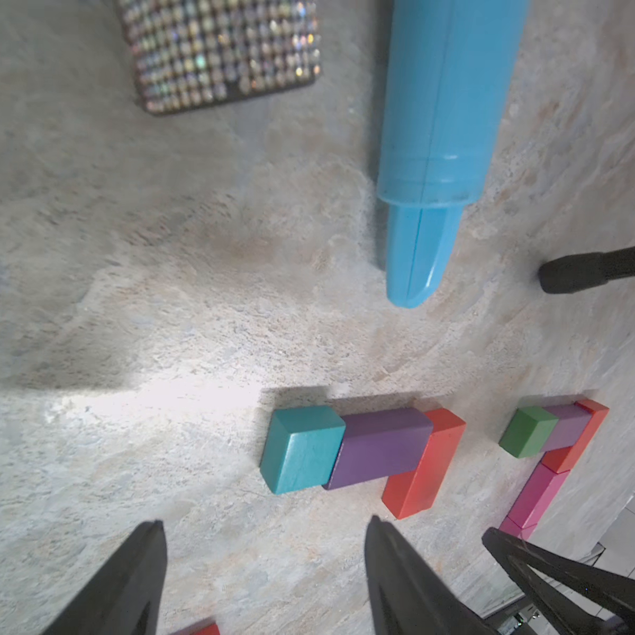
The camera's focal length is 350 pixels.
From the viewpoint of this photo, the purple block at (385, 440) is 6.5 in away.
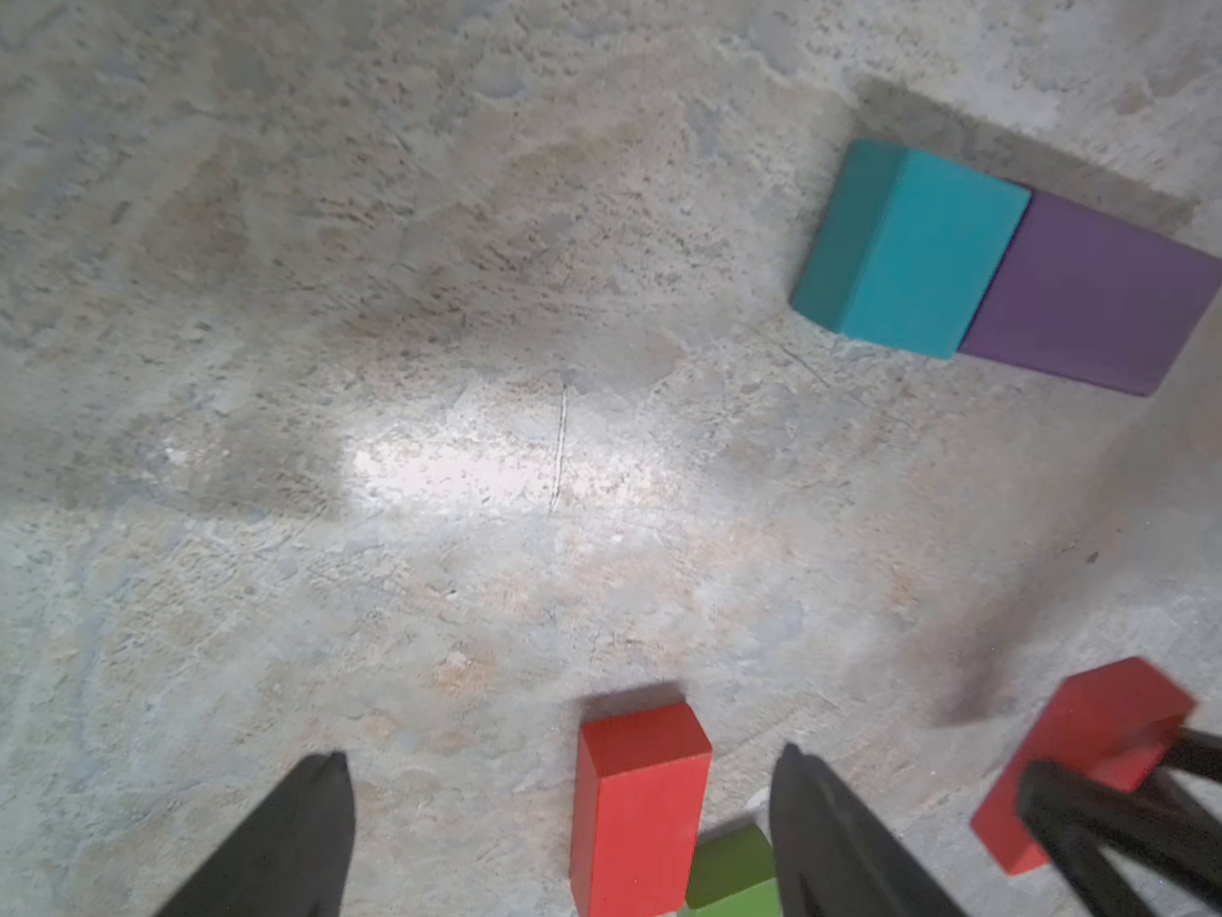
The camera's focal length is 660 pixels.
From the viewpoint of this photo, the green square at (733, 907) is 7.5 in away.
